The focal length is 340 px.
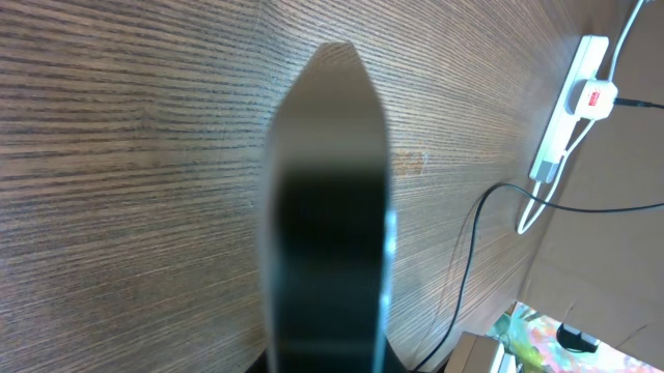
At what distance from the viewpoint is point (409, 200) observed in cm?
24.8

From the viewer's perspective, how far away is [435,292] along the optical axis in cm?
36.6

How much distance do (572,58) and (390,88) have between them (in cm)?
40.3

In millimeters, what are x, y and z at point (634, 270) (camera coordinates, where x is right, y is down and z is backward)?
(625, 173, -690)

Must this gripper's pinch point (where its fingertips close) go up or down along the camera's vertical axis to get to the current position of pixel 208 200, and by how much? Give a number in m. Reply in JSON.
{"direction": "up", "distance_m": 0.029}

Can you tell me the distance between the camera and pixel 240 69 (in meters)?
0.121

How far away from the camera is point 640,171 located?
679 millimetres

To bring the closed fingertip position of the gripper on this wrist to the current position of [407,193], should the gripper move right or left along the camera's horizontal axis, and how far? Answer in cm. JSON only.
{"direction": "right", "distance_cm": 5.4}

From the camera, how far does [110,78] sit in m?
0.095

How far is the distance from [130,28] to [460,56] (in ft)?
0.671

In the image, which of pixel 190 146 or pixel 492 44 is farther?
pixel 492 44

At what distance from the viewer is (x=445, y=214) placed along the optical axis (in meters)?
0.310

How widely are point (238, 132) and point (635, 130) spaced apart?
868 millimetres

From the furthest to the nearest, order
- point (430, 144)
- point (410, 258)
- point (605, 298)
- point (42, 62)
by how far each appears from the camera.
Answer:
point (605, 298), point (410, 258), point (430, 144), point (42, 62)

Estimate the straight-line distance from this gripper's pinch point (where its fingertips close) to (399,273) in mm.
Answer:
198

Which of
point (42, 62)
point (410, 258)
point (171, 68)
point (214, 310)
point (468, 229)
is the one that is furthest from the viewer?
point (468, 229)

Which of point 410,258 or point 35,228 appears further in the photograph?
point 410,258

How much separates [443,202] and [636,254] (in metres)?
0.667

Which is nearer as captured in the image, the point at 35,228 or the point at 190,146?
the point at 35,228

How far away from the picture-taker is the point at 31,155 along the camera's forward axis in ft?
0.289

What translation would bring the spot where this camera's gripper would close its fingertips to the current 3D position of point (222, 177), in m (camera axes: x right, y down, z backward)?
(-0.042, -0.038, -0.036)

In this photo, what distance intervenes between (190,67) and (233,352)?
8.9cm

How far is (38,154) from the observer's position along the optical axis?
89 millimetres

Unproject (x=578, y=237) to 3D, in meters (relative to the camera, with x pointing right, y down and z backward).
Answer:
(0.558, 0.114, -0.756)

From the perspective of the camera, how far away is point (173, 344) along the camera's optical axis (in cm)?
14.2

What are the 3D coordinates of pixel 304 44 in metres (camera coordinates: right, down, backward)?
(-0.012, -0.059, -0.137)

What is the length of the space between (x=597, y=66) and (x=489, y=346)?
44.4 cm
